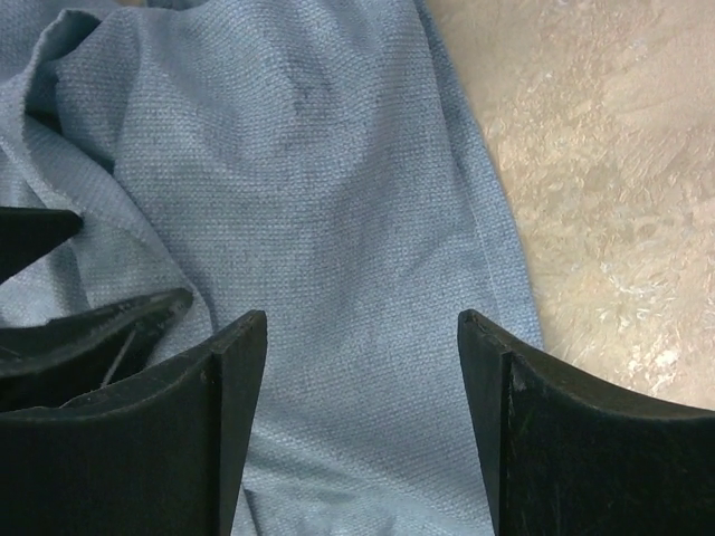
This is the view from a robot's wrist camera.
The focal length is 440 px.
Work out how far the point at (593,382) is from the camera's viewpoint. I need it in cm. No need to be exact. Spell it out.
nine centimetres
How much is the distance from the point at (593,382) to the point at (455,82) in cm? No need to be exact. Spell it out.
twenty-one centimetres
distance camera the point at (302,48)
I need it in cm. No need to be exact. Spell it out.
twenty-two centimetres
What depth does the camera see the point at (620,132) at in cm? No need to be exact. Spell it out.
twenty-three centimetres
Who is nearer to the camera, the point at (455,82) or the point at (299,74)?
the point at (299,74)
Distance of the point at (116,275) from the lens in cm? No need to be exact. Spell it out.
twenty-two centimetres
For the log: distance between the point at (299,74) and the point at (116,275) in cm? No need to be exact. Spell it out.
fourteen centimetres
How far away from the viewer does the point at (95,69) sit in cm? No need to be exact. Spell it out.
twenty-one centimetres
